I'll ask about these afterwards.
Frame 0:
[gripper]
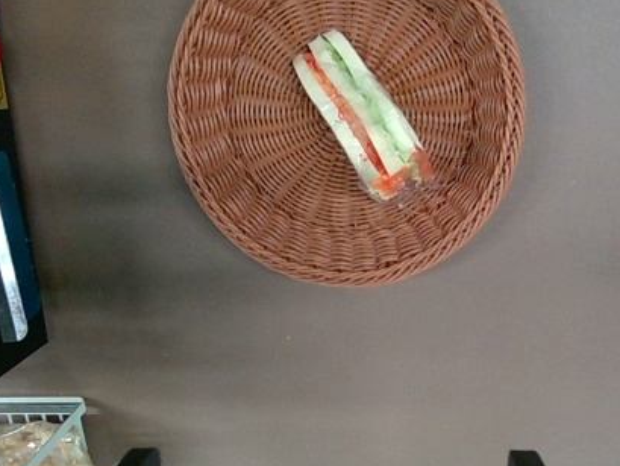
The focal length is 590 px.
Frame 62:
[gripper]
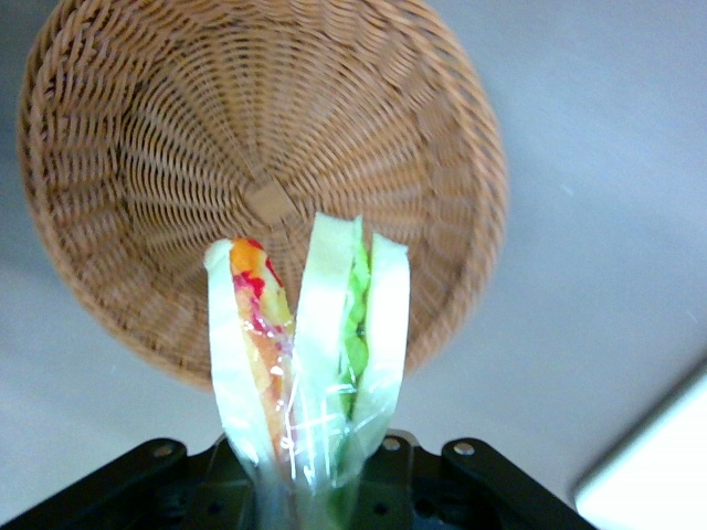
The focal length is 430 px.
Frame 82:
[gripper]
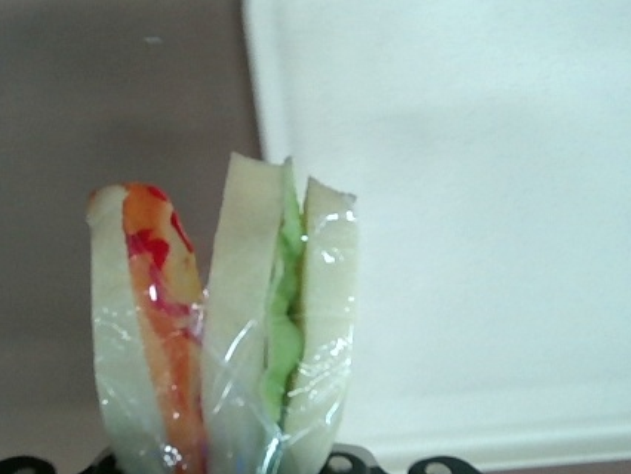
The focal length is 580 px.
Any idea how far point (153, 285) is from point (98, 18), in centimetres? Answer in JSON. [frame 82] {"estimate_cm": 14.2}
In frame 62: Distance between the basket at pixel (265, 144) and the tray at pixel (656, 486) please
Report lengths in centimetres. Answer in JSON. {"estimate_cm": 45.6}
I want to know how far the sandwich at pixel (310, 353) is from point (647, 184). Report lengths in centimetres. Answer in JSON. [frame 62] {"estimate_cm": 28.2}
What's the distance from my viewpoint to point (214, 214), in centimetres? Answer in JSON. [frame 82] {"estimate_cm": 24.7}
